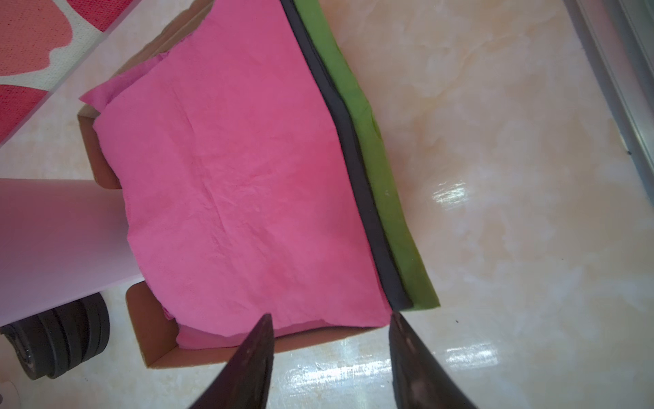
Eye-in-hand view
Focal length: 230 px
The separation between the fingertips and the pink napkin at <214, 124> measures 133mm.
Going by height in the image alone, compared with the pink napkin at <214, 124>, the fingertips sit lower.
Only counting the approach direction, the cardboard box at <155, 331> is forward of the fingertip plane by 55mm.
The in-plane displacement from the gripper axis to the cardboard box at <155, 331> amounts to 140mm to the left and 83mm down.
